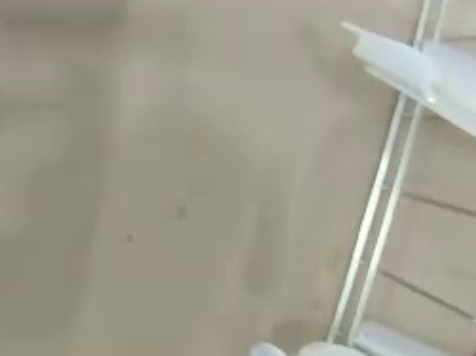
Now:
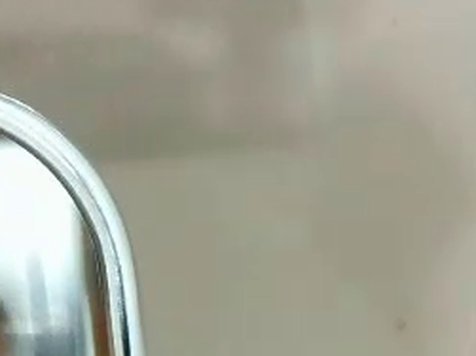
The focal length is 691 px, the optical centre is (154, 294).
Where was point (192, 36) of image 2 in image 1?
out of view
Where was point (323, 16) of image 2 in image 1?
out of view
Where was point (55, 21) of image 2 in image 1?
out of view
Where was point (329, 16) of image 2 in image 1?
out of view
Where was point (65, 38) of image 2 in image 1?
out of view
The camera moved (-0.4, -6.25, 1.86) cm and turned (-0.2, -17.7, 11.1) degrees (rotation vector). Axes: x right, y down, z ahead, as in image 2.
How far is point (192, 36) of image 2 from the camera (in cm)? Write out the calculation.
In image 1: out of view, so can't triangulate
Estimated depth: about 25.5 cm
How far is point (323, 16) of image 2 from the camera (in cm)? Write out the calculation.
In image 1: out of view, so can't triangulate
Estimated depth: about 24.6 cm
